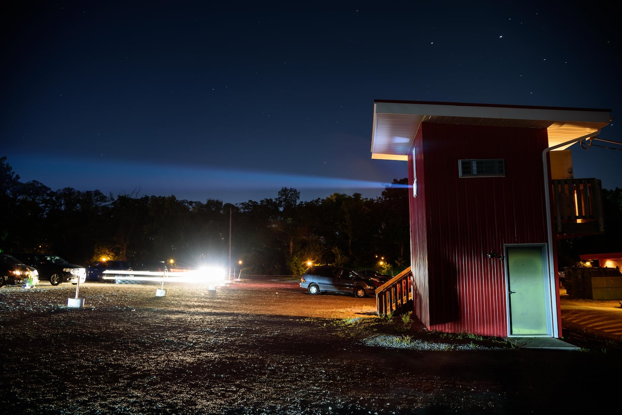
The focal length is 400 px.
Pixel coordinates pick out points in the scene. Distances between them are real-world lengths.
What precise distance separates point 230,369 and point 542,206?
882 centimetres

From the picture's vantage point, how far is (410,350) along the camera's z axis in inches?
328

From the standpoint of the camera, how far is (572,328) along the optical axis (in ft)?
39.2

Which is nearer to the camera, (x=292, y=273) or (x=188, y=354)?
(x=188, y=354)

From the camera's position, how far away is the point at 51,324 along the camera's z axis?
10000 mm

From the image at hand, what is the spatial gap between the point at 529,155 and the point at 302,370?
27.5ft

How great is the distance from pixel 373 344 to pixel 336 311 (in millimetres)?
5873

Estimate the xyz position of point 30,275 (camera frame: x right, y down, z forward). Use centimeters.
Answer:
(-1439, 348, 2064)

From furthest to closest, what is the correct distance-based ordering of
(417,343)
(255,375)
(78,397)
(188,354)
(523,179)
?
(523,179) > (417,343) > (188,354) > (255,375) > (78,397)

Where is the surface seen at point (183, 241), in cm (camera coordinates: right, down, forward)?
(-1888, 500, 5950)

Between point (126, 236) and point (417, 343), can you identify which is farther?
point (126, 236)

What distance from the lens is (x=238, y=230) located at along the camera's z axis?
58688mm

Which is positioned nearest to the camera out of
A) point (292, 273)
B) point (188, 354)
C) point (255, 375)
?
point (255, 375)

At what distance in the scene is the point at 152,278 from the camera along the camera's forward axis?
2888cm

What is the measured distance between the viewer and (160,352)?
299 inches

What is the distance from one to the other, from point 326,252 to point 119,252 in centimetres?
2998

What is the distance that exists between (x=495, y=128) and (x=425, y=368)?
279 inches

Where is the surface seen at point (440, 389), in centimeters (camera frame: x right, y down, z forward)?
(186, 262, 578)

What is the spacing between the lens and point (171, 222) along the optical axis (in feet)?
200

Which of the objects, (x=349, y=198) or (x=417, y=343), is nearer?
(x=417, y=343)

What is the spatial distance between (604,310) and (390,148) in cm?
1136

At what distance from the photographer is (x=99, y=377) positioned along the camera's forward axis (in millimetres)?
5992

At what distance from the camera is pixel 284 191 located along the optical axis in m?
60.2
